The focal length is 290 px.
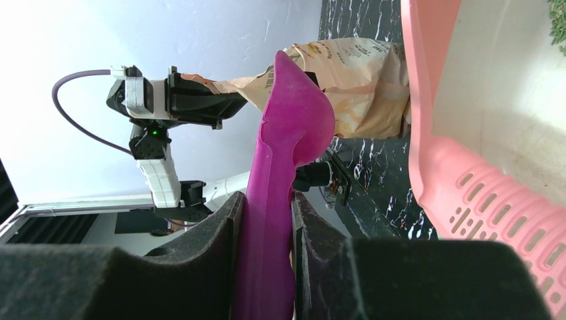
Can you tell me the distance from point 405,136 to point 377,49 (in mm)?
153

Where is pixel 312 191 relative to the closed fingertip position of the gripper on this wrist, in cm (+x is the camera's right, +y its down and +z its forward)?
(9.7, 7.0, 75.5)

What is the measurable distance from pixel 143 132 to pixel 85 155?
547mm

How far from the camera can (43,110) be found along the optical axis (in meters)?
0.820

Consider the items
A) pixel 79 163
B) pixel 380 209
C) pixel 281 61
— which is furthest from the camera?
pixel 79 163

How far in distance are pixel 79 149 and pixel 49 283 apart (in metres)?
1.054

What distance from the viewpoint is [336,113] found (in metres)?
0.339

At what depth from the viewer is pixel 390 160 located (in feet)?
1.563

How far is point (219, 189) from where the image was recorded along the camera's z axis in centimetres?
70.3

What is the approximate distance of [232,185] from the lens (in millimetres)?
696

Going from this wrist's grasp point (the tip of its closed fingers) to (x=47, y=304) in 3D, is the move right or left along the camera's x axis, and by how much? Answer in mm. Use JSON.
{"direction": "left", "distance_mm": 17}

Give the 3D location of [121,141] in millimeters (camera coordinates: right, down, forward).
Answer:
(-505, -69, 897)

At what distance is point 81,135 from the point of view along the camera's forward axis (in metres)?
0.873

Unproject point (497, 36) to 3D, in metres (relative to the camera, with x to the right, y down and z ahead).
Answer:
(0.180, -0.107, 0.241)

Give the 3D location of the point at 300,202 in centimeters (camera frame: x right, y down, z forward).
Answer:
(0.7, 1.7, 12.3)

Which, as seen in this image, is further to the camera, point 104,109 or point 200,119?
point 104,109

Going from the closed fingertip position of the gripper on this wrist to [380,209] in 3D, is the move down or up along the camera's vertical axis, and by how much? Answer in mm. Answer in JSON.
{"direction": "down", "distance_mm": 65}

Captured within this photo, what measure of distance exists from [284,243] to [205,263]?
55 mm

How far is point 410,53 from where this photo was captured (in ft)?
0.709

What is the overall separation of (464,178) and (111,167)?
100.2 cm

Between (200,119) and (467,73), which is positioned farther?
(200,119)

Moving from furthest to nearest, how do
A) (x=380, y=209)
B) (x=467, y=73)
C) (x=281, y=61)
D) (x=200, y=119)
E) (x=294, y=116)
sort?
1. (x=380, y=209)
2. (x=200, y=119)
3. (x=467, y=73)
4. (x=281, y=61)
5. (x=294, y=116)

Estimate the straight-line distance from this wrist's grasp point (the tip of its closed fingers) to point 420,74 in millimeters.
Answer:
157

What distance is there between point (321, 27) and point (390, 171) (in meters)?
0.507

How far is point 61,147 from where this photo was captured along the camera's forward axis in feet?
2.873

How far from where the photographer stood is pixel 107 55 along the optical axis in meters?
0.788

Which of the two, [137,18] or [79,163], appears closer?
[137,18]
